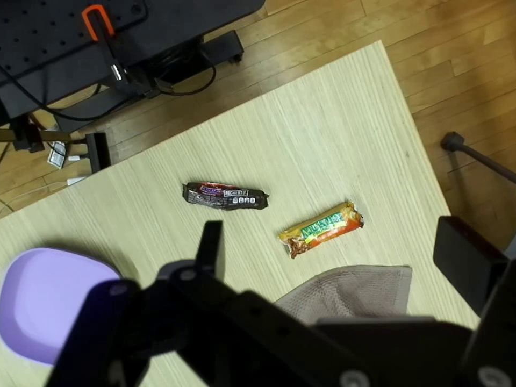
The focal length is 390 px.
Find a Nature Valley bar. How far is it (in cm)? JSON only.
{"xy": [322, 230], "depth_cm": 59.2}
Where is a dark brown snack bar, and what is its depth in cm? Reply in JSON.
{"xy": [226, 195], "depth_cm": 57.8}
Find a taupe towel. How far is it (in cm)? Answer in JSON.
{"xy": [371, 289], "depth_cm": 63.2}
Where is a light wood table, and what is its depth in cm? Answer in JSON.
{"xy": [317, 123], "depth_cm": 59.1}
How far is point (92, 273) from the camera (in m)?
0.612
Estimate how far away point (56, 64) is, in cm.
51.0
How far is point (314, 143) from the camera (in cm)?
59.6
